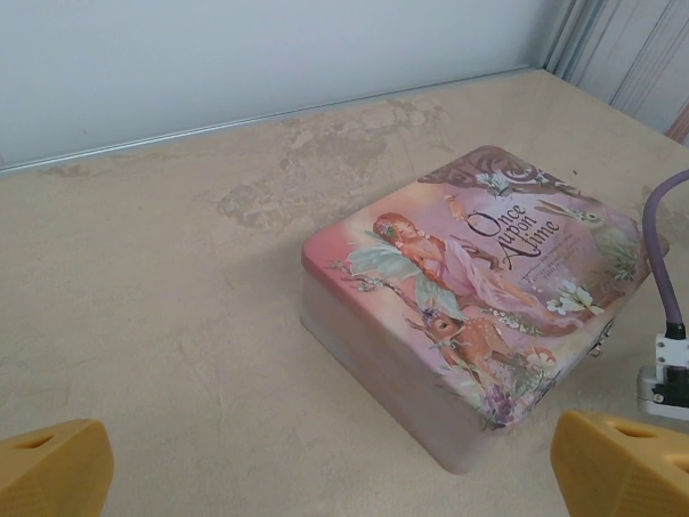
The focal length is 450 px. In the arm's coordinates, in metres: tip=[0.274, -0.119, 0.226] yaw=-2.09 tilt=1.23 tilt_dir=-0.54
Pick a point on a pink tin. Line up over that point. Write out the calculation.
Pink tin: at (462, 291)
Going straight down, the gripper lands: below the picture
Offset right in the picture ≈ 0.101 m
Offset up in the picture ≈ 0.160 m
Picture right, in the arm's axes = (cos(yaw), sin(yaw)) = (cos(-2.09), sin(-2.09)) = (-0.496, -0.868)
Picture up, in the arm's axes = (-sin(yaw), cos(yaw)) = (0.868, -0.496)
Move = offset right × picture right + offset up × picture up = 0.101 × (-0.496, -0.868) + 0.160 × (0.868, -0.496) = (0.089, -0.167) m
Target = tip + move = (0.274, -0.119) + (0.089, -0.167) = (0.363, -0.286) m
Length of the move = √(0.089² + (-0.167)²) = 0.189 m
Lined up already (within 0.02 m)? 0.189 ≥ 0.02, so no
